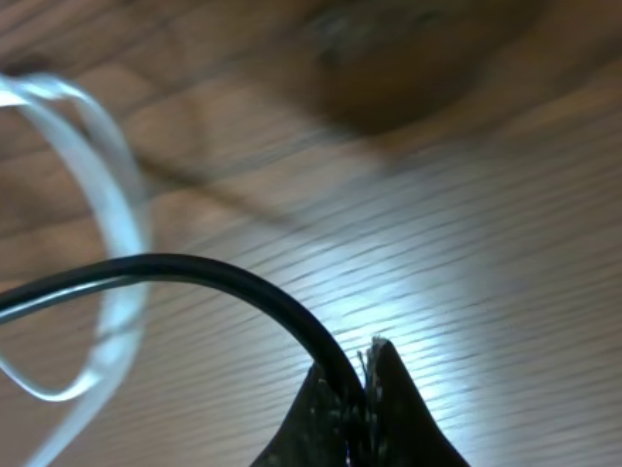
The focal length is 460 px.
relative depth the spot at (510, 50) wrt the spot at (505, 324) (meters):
-0.028
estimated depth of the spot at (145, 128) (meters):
0.148
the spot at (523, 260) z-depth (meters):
0.142
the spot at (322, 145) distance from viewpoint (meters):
0.140
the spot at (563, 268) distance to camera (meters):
0.140
